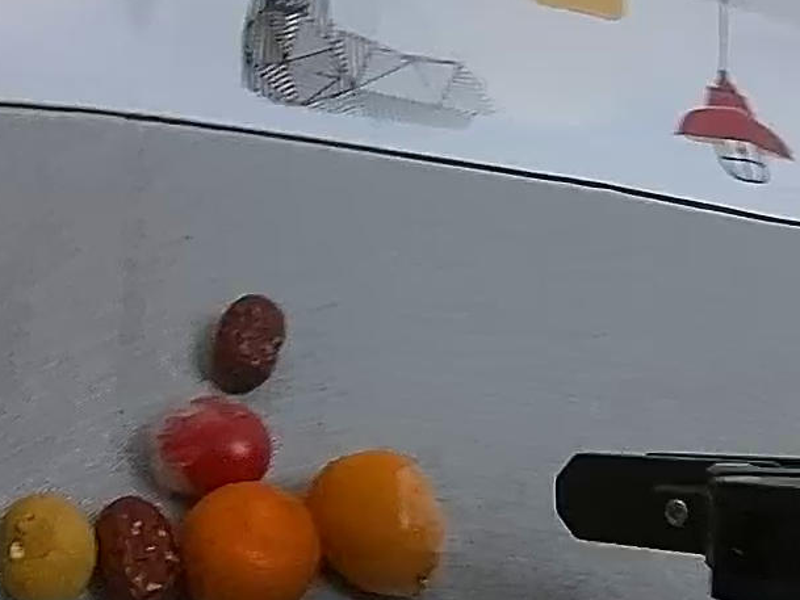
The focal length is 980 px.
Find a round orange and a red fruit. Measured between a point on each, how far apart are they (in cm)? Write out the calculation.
Round orange: pixel (252, 553), depth ≈ 23.6 cm
Red fruit: pixel (201, 447), depth ≈ 25.4 cm
Gap in the image plane ≈ 3.2 cm
Depth gap = 25.4 - 23.6 = 1.8 cm
Distance = sqrt(gap in the image plane^2 + depth gap^2) = sqrt(3.2^2 + 1.8^2) = 3.7 cm
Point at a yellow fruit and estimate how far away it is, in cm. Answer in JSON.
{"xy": [49, 541], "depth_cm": 21.7}
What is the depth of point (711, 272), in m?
0.45
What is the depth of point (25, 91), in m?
0.37
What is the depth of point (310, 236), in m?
0.37
